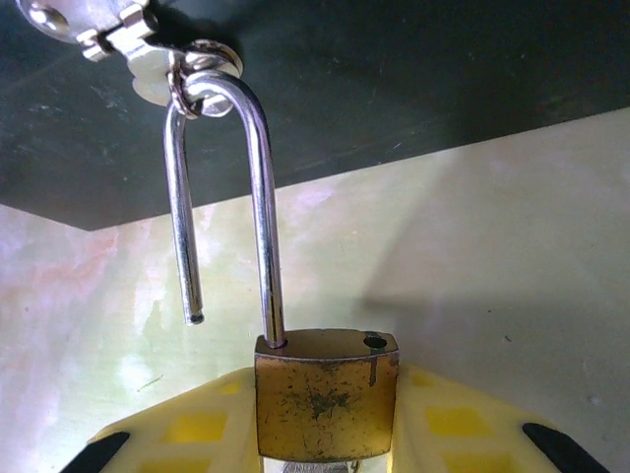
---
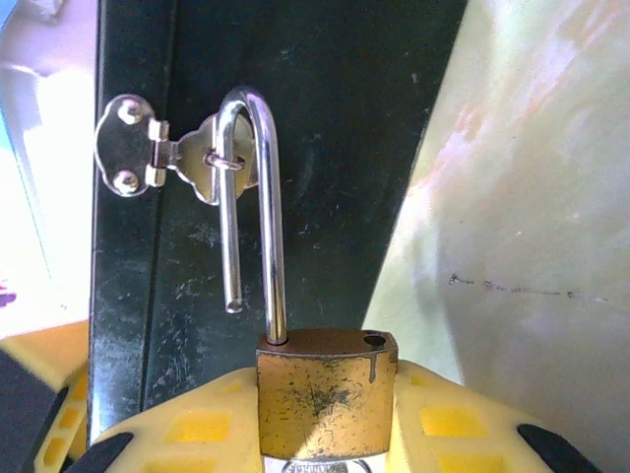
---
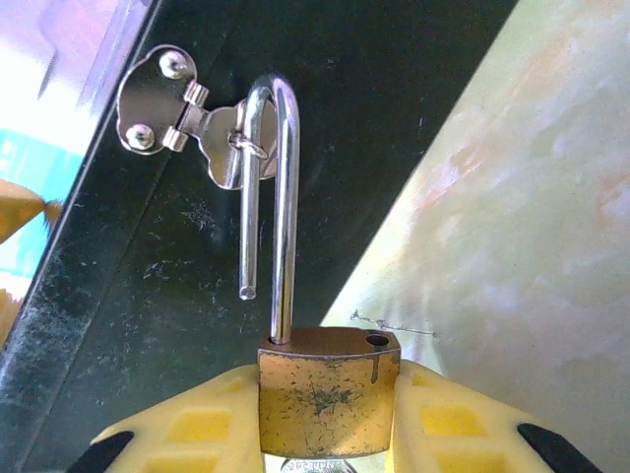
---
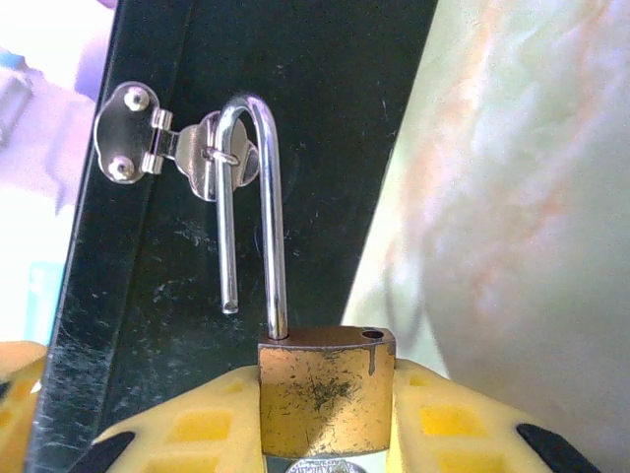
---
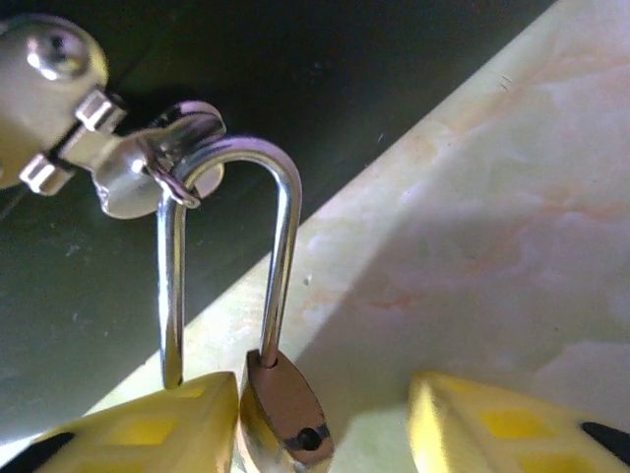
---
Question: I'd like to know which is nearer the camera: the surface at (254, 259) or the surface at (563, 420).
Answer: The surface at (563, 420).

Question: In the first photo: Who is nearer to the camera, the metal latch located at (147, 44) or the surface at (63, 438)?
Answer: The metal latch located at (147, 44).

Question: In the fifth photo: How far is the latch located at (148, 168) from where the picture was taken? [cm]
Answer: About 6cm.

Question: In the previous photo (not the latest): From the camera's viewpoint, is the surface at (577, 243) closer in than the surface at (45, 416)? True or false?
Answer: True.

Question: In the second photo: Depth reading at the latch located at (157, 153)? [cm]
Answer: About 9cm.

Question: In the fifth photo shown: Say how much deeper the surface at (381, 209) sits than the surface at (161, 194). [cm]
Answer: About 4cm.

